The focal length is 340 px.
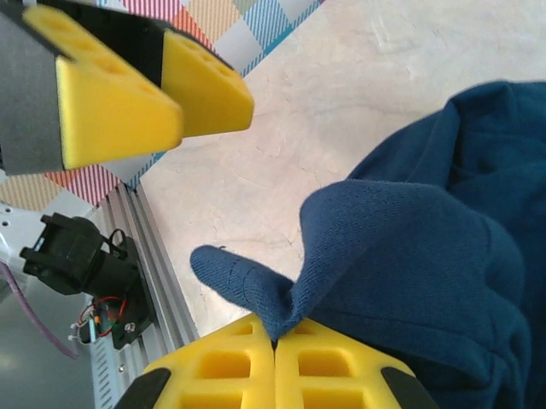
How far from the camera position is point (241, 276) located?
0.288 feet

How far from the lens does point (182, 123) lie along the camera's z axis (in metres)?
0.12

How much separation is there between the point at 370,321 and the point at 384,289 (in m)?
0.01

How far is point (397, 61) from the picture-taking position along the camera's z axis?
46.3 cm

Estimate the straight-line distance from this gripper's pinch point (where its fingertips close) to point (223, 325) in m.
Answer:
0.30

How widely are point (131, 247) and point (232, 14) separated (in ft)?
1.67

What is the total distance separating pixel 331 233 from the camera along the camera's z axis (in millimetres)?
88

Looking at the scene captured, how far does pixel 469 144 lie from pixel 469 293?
23.6cm

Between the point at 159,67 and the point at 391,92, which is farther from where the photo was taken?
the point at 391,92

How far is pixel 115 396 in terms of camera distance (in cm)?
40.1

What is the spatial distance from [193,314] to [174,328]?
0.03m

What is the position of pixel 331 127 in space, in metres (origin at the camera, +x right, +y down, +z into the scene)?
(0.086, -0.108, 0.462)

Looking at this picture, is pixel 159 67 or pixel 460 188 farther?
pixel 460 188

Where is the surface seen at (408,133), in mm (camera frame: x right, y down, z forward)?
(151, -78, 361)

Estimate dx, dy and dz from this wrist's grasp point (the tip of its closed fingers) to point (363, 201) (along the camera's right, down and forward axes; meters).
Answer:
(0.025, -0.036, 0.002)

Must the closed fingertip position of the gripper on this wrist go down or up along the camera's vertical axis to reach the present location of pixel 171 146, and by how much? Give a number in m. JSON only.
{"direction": "up", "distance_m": 0.056}

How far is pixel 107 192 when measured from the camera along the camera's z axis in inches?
29.29

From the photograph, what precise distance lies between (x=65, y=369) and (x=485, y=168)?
59.0cm

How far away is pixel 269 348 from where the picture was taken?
0.231 feet

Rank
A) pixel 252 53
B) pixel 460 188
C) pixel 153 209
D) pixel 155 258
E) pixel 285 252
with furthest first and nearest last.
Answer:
pixel 252 53
pixel 153 209
pixel 155 258
pixel 285 252
pixel 460 188

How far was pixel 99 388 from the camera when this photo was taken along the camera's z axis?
1.387 ft

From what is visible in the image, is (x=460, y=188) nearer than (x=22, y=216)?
Yes

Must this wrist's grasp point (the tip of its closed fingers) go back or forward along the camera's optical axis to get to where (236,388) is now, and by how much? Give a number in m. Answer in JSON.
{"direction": "back", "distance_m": 0.035}

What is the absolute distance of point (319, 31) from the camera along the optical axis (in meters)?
0.64

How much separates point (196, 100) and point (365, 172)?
241 mm

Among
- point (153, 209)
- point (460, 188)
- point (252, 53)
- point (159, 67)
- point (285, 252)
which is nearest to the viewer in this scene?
point (159, 67)

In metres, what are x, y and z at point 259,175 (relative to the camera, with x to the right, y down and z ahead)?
(-0.013, -0.043, 0.488)
